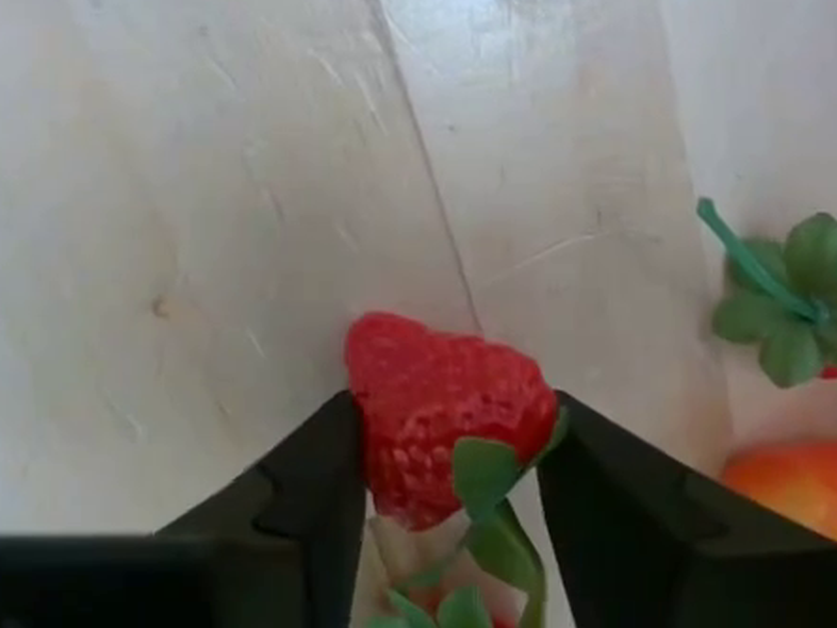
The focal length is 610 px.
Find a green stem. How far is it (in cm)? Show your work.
Pixel: (798, 306)
Endpoints: (698, 208), (819, 323)
Size in the image = sqrt((819 - 698)^2 + (323 - 208)^2) = 167 px
True size ≈ 2.7 cm
Distance = focal length * true size / size in the image = 610 * 2.7 / 167 = 9.9 cm
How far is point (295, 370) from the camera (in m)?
0.10
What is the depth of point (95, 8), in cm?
8.3
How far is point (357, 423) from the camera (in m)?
0.09
